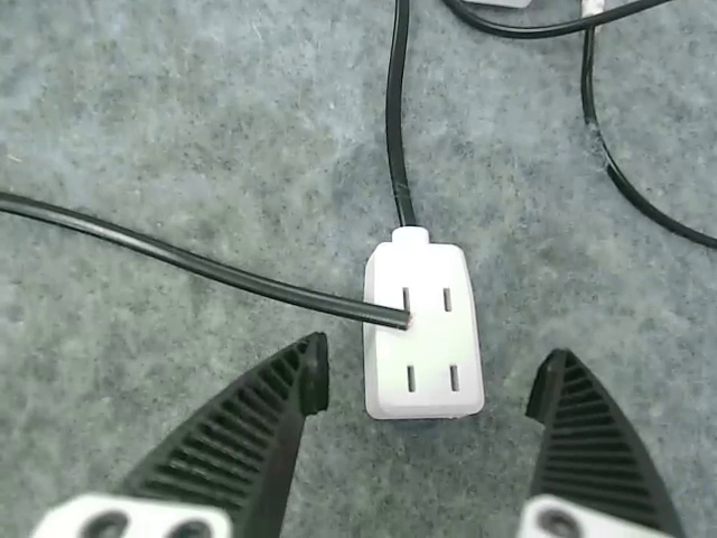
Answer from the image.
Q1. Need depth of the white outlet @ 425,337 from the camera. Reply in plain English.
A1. From the lens, the white outlet @ 425,337 is about 13.9 centimetres away.

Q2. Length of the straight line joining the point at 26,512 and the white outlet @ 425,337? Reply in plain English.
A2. As the crow flies, the point at 26,512 to the white outlet @ 425,337 is 11.2 centimetres.

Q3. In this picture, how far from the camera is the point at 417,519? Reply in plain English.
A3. The point at 417,519 has a depth from the camera of 14.6 centimetres.

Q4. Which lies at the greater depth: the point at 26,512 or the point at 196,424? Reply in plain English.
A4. Of the pair the point at 26,512 and the point at 196,424, the one farther out is the point at 26,512.

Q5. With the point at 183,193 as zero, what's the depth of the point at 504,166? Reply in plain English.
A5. The point at 504,166 is more remote from the camera than the point at 183,193 by 2.4 centimetres.

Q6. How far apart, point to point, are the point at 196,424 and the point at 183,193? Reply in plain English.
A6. The distance of the point at 196,424 from the point at 183,193 is about 8.3 centimetres.

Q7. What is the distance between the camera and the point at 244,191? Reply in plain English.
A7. In camera coordinates, the point at 244,191 has a depth of 15.8 centimetres.

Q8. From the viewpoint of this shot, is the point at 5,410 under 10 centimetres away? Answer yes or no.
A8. No.

